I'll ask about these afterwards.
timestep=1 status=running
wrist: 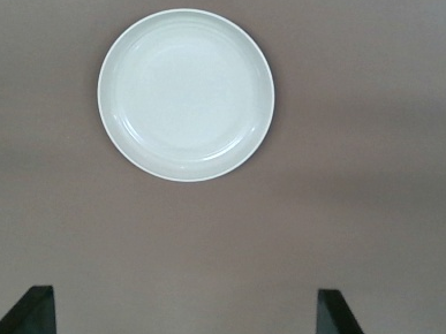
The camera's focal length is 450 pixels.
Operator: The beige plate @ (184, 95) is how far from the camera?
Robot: about 0.52 meters
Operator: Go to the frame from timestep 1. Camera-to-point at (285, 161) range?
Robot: about 0.55 meters
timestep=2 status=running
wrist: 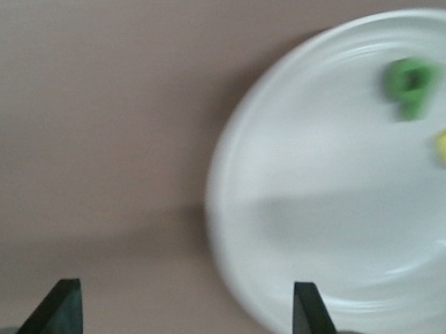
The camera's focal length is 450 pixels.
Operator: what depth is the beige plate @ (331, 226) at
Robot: about 0.27 meters
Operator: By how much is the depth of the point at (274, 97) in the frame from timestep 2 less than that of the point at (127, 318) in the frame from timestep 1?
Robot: 0.41 meters
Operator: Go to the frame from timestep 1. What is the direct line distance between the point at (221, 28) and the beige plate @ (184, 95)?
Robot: about 0.09 meters
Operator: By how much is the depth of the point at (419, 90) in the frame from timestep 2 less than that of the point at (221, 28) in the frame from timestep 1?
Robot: 0.24 meters
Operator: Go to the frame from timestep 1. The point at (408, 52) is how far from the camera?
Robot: about 0.50 meters
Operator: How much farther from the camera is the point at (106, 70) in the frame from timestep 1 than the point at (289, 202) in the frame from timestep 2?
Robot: 0.23 meters
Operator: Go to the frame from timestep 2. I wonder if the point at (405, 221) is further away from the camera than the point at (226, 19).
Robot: yes
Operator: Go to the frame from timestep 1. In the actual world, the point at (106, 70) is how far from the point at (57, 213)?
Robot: about 0.21 meters
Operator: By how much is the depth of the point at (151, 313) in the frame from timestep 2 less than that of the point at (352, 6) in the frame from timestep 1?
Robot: 0.20 meters
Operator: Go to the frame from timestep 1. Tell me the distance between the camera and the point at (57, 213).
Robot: about 0.58 meters
